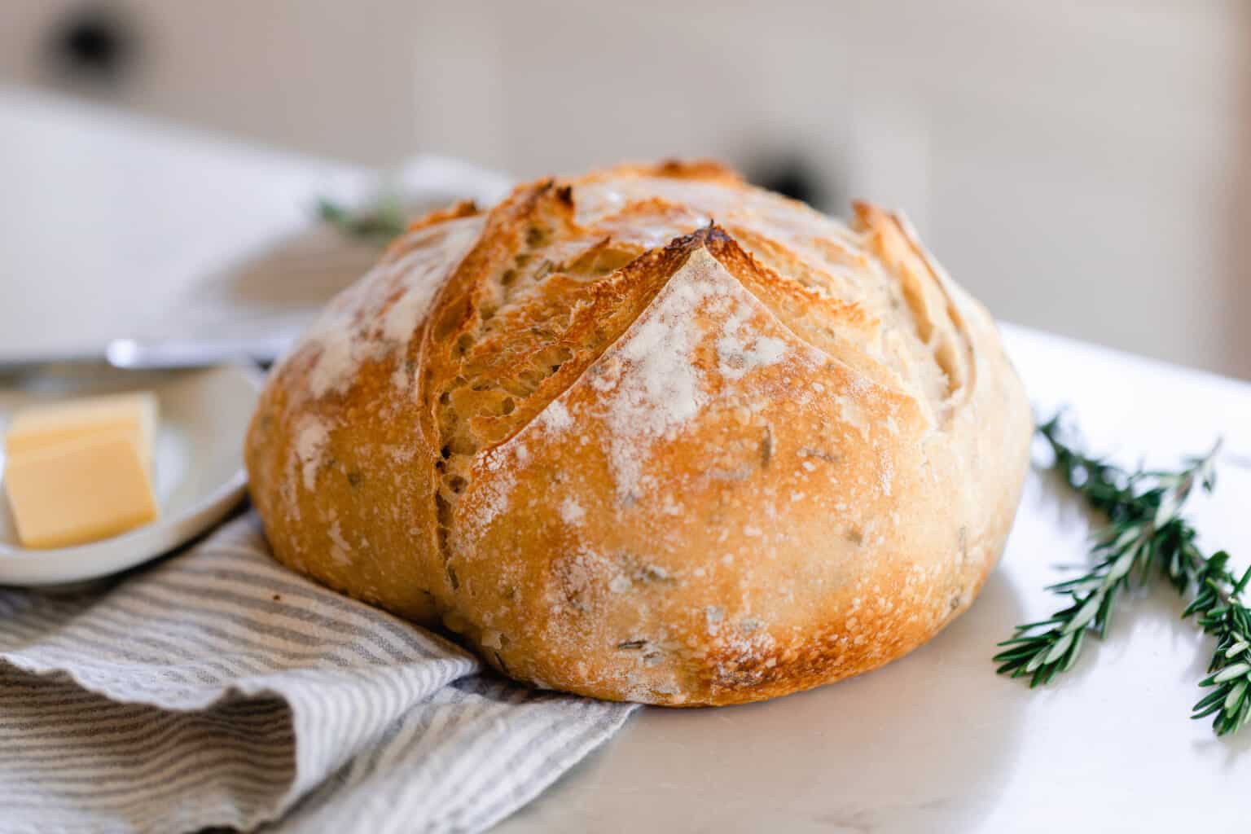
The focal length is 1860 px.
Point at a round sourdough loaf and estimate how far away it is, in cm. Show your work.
Pixel: (653, 438)
Edges: (253, 425), (1022, 450)
Size in pixels = √((1022 - 253)² + (450 - 425)²) = 769 px
Real size ≈ 21.5 cm
Distance = focal length · real size / size in pixels = 1860 · 21.5 / 769 = 52.0 cm
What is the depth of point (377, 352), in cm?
54.6
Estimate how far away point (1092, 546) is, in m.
0.594
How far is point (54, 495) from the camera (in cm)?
59.3
